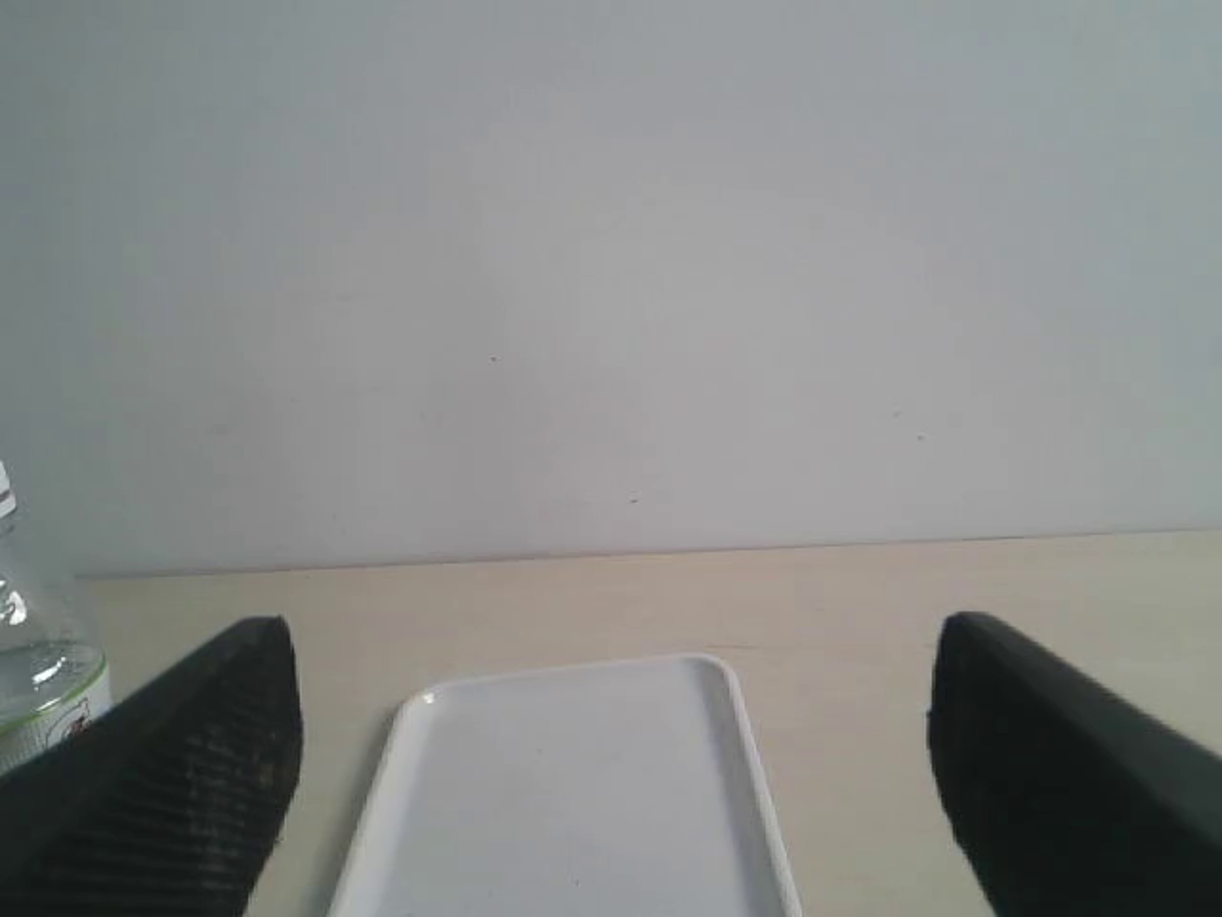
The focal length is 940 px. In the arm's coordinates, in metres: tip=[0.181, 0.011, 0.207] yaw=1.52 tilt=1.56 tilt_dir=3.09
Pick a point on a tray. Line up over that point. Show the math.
Tray: at (564, 803)
Going straight down, the gripper lands: below the image
Error right in the image: about -0.050 m
Error up in the image: about 0.263 m
Image right, in the arm's axes = (cos(yaw), sin(yaw)) = (cos(1.52), sin(1.52)) = (0.051, 0.999)
Image up, in the arm's axes = (-sin(yaw), cos(yaw)) = (-0.999, 0.051)
Move = error right * image right + error up * image up = -0.050 * (0.051, 0.999) + 0.263 * (-0.999, 0.051) = (-0.265, -0.037) m
Target = tip + move = (0.181, 0.011) + (-0.265, -0.037) = (-0.084, -0.026) m
Distance to move = sqrt((-0.265)^2 + (-0.037)^2) = 0.268 m
Lined up before moving (within 0.02 m)? 0.268 >= 0.02, so no
